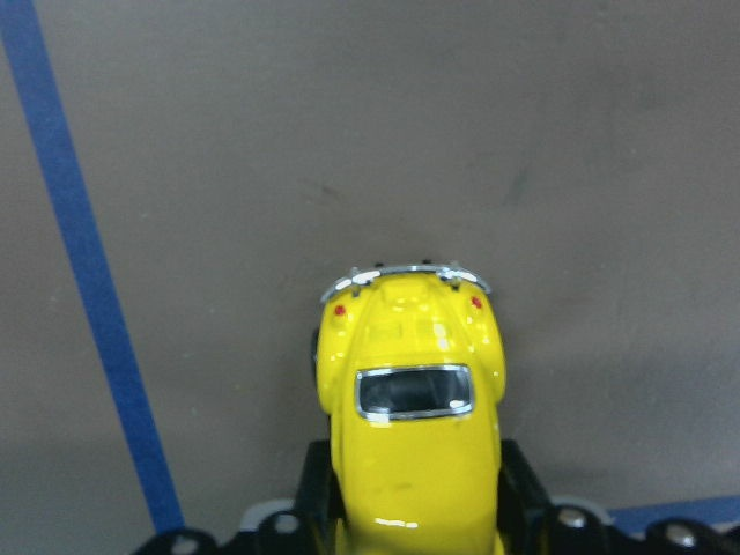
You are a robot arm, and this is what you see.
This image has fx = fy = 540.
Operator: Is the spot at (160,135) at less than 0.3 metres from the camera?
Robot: Yes
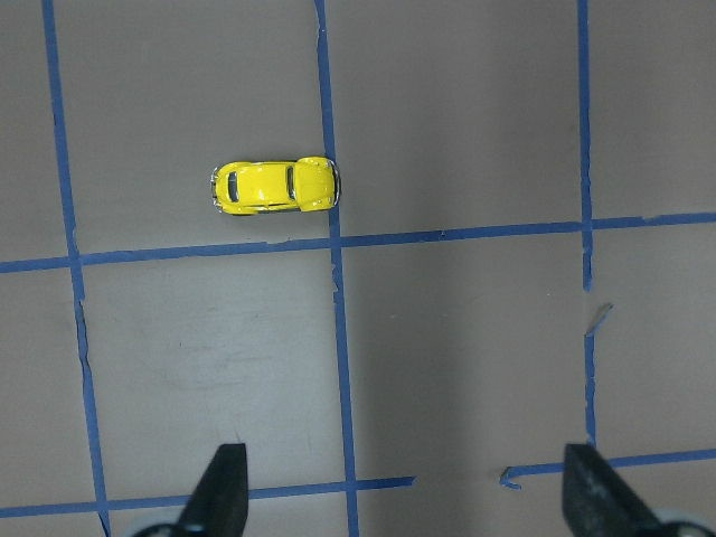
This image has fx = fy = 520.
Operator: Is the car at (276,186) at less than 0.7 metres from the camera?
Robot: Yes
